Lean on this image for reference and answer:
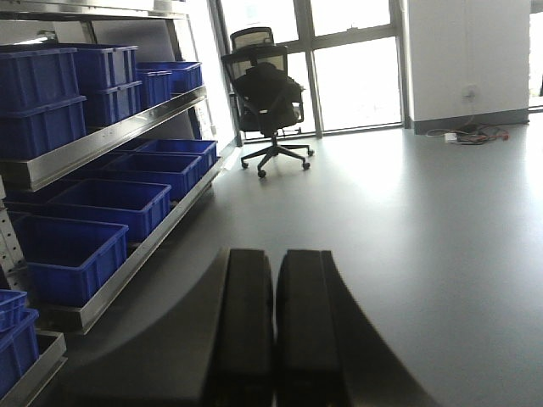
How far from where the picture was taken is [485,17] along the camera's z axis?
3367mm

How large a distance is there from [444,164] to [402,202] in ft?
2.200

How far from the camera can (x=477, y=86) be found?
3530mm

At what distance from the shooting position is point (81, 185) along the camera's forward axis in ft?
7.398

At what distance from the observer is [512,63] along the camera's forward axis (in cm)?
343.1

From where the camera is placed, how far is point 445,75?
11.683ft

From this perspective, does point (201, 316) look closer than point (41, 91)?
Yes

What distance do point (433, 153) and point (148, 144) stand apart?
211.9cm

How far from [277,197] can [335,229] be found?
682 mm

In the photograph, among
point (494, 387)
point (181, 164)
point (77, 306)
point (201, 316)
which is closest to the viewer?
point (201, 316)

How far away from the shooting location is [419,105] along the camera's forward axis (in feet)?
12.074

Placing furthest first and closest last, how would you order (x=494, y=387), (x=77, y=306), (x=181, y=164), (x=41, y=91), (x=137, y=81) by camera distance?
(x=181, y=164), (x=137, y=81), (x=77, y=306), (x=41, y=91), (x=494, y=387)

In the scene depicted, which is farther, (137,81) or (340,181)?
(340,181)

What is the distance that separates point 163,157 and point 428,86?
2348 mm

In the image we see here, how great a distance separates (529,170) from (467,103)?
47.29 inches

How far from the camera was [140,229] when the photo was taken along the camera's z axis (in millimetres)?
1952

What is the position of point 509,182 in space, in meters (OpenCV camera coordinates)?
(1.424, -0.011, 2.431)

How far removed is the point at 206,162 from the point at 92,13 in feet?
3.992

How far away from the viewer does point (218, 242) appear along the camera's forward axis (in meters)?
2.350

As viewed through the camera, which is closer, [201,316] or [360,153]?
[201,316]

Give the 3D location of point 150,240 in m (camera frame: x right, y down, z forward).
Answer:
(-0.537, 0.269, 2.030)

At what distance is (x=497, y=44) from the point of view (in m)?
3.413

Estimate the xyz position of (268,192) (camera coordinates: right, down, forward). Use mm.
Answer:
(48, 52, 2979)
